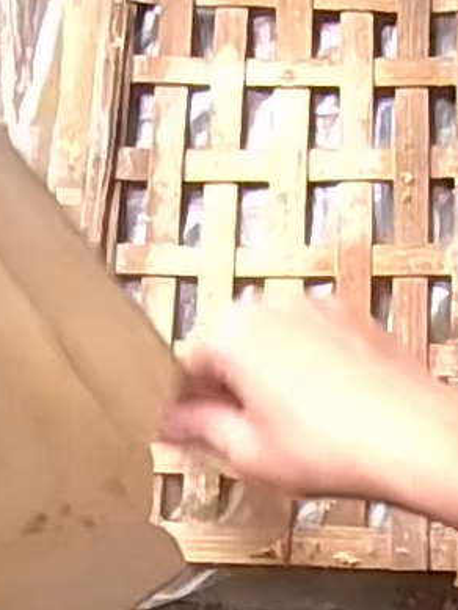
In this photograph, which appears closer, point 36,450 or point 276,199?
point 36,450

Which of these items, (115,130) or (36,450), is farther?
(115,130)

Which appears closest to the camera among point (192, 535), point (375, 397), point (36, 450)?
point (375, 397)

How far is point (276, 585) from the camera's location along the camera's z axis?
71.7 centimetres

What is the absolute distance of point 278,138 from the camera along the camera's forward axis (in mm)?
732

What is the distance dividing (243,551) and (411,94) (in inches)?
13.96

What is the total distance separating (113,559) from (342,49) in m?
0.455

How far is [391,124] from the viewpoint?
0.723 m

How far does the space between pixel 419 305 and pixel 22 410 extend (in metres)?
0.378

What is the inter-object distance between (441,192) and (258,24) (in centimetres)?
19.2

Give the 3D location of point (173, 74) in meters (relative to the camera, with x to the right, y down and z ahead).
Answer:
(-0.042, -0.175, 0.740)

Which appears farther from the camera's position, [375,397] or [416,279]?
[416,279]

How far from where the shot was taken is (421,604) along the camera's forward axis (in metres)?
0.746

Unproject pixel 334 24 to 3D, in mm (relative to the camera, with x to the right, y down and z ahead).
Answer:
(81, -215, 736)

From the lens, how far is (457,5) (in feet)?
2.360

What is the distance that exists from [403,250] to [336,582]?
9.73 inches

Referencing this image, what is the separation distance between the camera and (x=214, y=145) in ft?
2.414

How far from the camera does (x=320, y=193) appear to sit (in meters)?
0.723

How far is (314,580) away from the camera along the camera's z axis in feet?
2.347

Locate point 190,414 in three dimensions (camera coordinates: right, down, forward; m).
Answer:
(-0.015, 0.043, 0.388)

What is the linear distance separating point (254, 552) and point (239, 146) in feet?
0.970

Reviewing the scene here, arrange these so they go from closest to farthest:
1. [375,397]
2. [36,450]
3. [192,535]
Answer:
[375,397] < [36,450] < [192,535]

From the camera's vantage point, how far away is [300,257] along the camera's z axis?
0.715m
